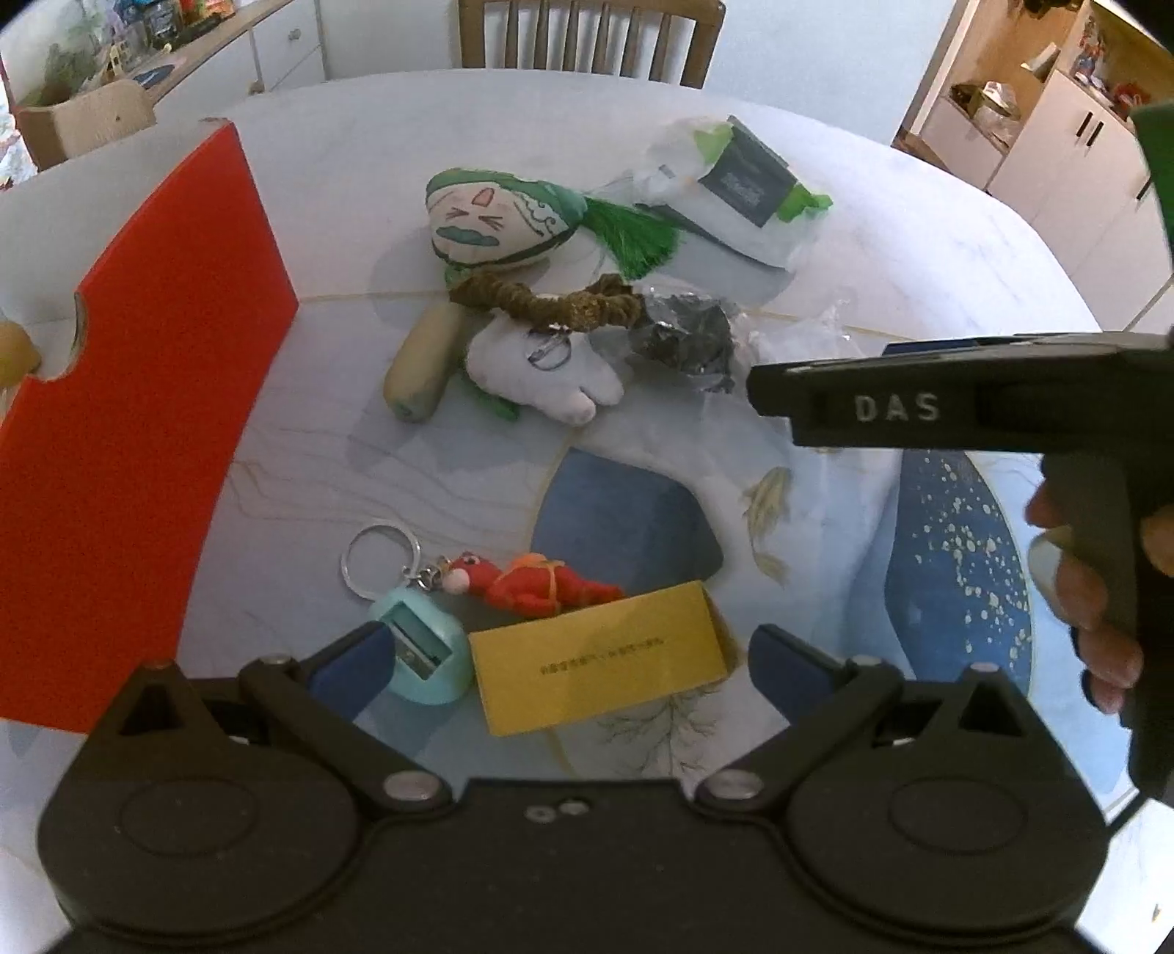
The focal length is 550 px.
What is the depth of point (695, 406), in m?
0.208
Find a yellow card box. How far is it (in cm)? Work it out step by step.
Position in the image: (599, 665)
Endpoints: (594, 606), (618, 710)
Span in the image = √((618 - 594)² + (710 - 606)²) = 107 px
True span ≈ 2.8 cm
Depth = focal length · true span / span in the image = 550 · 2.8 / 107 = 14.4 cm
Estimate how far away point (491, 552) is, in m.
0.177
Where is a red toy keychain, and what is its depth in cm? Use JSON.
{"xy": [536, 584], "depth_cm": 15.4}
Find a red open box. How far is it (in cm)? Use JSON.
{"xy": [133, 412], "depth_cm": 11.9}
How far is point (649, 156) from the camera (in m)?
0.250
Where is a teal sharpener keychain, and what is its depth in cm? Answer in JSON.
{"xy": [423, 654], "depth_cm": 14.6}
